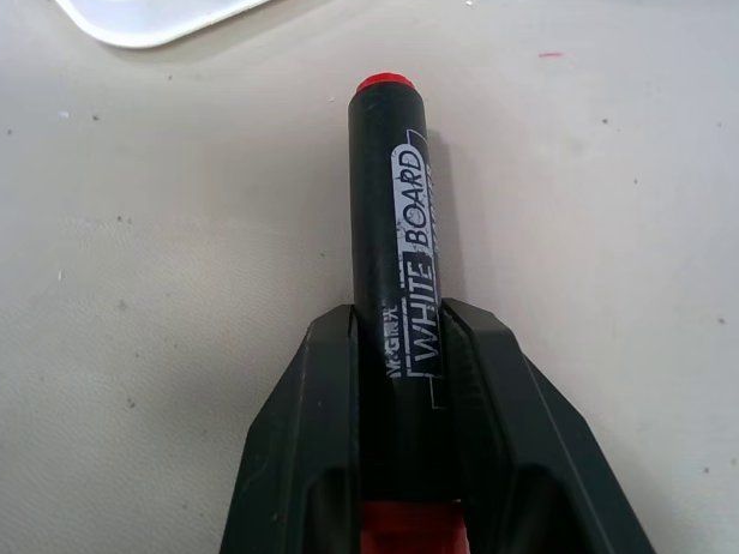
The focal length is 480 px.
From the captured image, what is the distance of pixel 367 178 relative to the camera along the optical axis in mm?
97

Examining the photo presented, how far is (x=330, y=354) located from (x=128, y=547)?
0.052 m

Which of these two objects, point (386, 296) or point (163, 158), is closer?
point (386, 296)

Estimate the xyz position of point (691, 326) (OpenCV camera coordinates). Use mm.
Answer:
(72, 11, 106)

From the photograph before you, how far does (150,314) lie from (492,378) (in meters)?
0.072

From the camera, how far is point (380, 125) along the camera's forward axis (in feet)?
0.327

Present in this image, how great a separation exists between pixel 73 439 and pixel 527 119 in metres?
0.130

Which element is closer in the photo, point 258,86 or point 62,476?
point 62,476

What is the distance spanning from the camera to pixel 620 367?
0.101 meters

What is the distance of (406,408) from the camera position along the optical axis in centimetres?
7.8

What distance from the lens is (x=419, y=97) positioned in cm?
10.6

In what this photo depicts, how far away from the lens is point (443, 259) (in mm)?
110

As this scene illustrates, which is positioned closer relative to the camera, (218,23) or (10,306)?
(10,306)

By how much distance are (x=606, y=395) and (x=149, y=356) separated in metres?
0.094

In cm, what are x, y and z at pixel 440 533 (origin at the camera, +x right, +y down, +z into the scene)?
(1.1, 4.1, 7.5)

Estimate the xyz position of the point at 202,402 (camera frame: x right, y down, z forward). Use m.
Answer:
(-0.033, 0.025, 0.093)

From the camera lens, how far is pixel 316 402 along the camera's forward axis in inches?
2.51

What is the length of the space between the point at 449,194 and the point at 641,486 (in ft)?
0.238

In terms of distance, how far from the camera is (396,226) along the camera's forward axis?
9.2cm

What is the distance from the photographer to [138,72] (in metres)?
0.126
